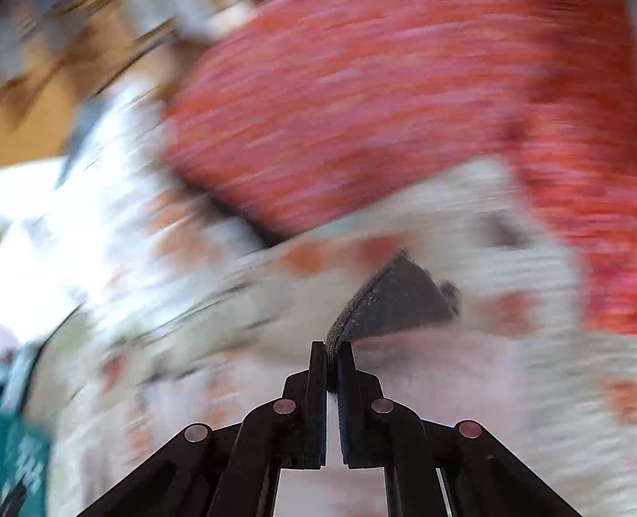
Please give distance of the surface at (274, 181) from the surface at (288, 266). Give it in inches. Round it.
~5 inches
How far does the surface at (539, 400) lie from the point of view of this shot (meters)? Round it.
I'd estimate 0.18 meters.
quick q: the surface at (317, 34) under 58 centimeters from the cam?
yes
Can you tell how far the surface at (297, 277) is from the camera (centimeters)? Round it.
41 centimeters or so.
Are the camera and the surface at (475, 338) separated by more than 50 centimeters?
no
